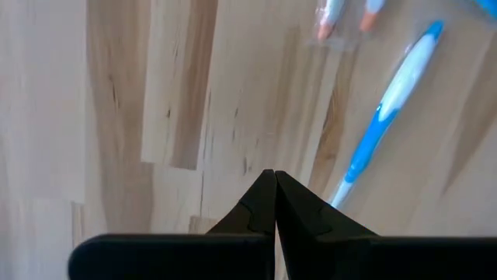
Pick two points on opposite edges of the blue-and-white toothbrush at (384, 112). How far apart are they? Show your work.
Real size ≈ 1.3 cm
Edge pixels: (377, 108), (393, 117)
Size in the image = √((393 − 377)² + (117 − 108)²) = 18 px
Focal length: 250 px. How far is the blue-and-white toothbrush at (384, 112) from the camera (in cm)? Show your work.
Depth = focal length × real size ÷ size in the image = 250 × 1.3 ÷ 18 = 18.1 cm
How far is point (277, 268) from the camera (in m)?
0.22
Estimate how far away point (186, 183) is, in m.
0.20
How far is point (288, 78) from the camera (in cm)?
17.7
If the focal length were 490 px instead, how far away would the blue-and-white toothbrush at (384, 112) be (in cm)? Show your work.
Depth = focal length × real size ÷ size in the image = 490 × 1.3 ÷ 18 = 35.4 cm
